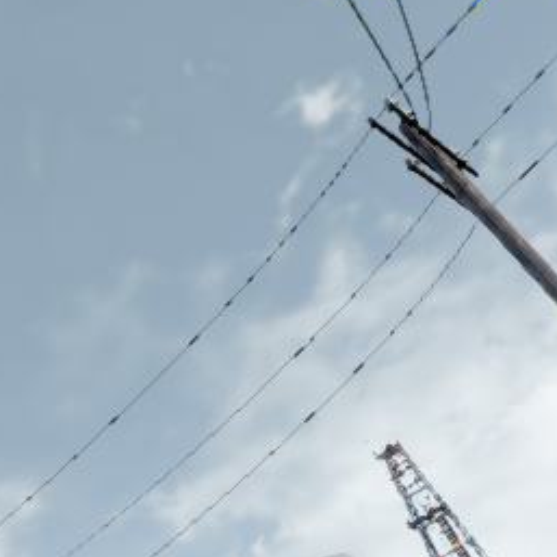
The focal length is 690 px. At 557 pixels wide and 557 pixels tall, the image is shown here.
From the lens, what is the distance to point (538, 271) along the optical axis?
26.1ft

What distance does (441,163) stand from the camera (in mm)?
9191

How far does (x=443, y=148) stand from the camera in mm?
9482

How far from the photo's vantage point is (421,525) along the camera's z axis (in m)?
77.3
